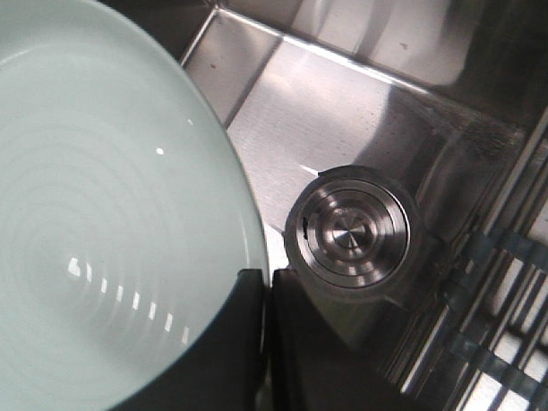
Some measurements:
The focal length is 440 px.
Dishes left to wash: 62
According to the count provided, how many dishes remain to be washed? There are 62 dishes left to wash.
Between the pale green plate located at x=89, y=214 and the surface at x=344, y=381, which is at greater depth? The pale green plate located at x=89, y=214
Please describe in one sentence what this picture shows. The picture shows a pale, glossy plate held by a dark gripper above a stainless steel sink with a round drain and a dark rack at the right.
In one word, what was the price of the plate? Unknown
does the camera sit more than 0.94m from the round drain located at x=354, y=228 No
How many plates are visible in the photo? There is one plate visible.
Okay, the surface at x=476, y=311 versus the steel sink located at x=340, y=89: which one's closer to the camera? The surface at x=476, y=311
